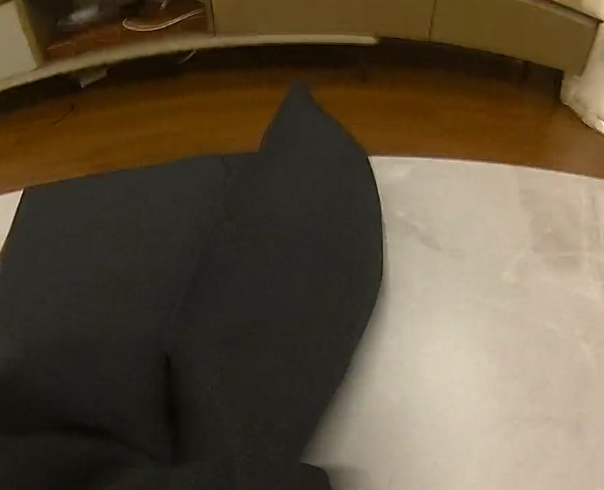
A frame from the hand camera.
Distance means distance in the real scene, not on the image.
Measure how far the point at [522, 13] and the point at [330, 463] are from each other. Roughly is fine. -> 1595 millimetres.
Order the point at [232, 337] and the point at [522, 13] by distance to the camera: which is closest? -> The point at [232, 337].
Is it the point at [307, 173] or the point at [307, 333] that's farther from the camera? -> The point at [307, 173].
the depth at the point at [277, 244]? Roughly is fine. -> 177 millimetres.
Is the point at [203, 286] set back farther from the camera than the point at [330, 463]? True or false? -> True.
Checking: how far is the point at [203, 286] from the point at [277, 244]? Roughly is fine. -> 36 millimetres.
